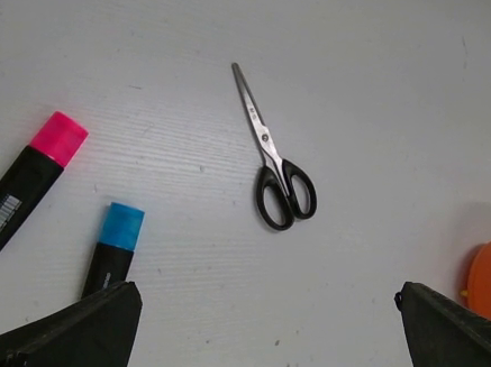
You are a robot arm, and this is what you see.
What's the approach distance from the fingertips to the pink-black marker at (x=42, y=161)? (in cm) Leave out the unit.
Answer: 14.7
Operator check: the blue-black marker at (x=111, y=258) left or right of TCP?
Answer: left
Along the approach vector, what's the offset from the TCP to the blue-black marker at (x=111, y=258)? (in cm) Leave out the unit.
Answer: 11.0
Based on this wrist cam shot, is the pink-black marker at (x=42, y=161) left of where the TCP is now? (yes/no)
Answer: Yes
